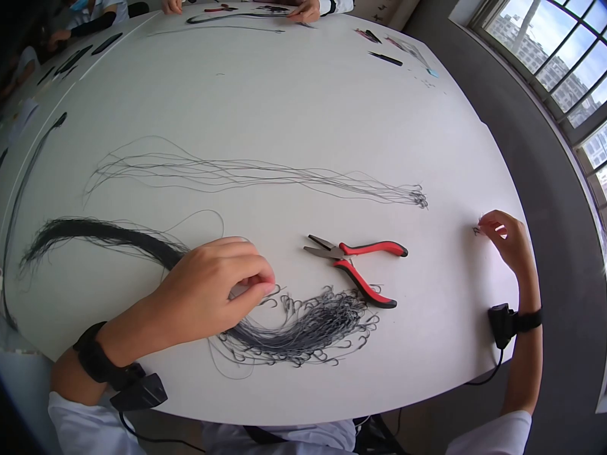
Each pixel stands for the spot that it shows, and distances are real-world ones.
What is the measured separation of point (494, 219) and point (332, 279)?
28.6 centimetres

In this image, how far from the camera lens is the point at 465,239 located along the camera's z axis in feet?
0.998

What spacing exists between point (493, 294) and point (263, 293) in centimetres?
35.5

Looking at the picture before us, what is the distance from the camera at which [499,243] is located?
262 millimetres

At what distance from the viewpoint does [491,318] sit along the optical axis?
25.4cm

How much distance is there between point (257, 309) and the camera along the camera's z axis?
22.0cm

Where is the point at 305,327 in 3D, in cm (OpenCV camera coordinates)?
(0.0, 10.0, 21.9)

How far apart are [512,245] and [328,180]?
29.2 cm

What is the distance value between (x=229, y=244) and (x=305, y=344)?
12.1 centimetres

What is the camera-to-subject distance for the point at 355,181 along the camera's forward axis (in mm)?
297

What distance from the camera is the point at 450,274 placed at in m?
0.274

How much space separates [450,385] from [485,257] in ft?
0.705

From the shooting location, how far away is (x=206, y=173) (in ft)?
0.865

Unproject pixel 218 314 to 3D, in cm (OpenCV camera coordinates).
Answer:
(-6.6, 6.6, 16.2)

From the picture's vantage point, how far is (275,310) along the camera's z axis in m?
0.222

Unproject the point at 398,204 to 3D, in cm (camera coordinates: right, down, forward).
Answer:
(12.8, -3.2, 29.8)

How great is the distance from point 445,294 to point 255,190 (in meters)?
0.277

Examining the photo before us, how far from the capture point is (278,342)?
20.6 cm
